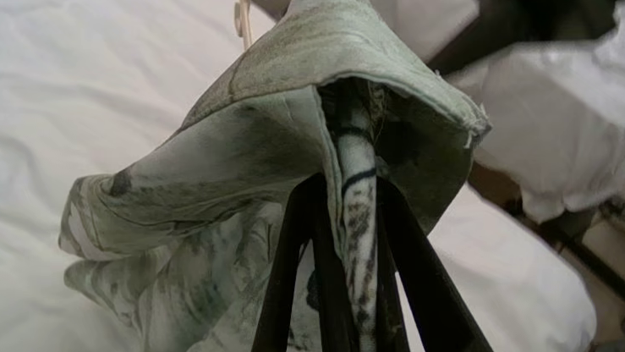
Query: Let me know the depth of pixel (63,117). Answer in cm. Leave out the unit.
Result: 59.4
Query: Please determine whether pixel (127,76) is closer to the camera than pixel (567,196). (yes/no)
Result: Yes.
Query: What's the distance to pixel (537,217) from the camera position in cm? Leave out the unit.
Result: 129.8
Query: Is the camera closer to pixel (619,212) than to pixel (77,148)? (yes/no)
Result: No.
Query: What's the z-distance of pixel (546,323) from the camera in cm? Leave out the unit.
Result: 61.2
Query: What's the spatial distance between pixel (63,117) and pixel (619,212) in cm? Leave out the unit.
Result: 176.3
Query: How much is the distance from pixel (537,217) to pixel (546,323) in cm? Leave out the unit.
Result: 73.8
Query: Roughly how far is pixel (127,76) from pixel (567,196) in the actual scene in cm? Leave out the unit.
Result: 98.4
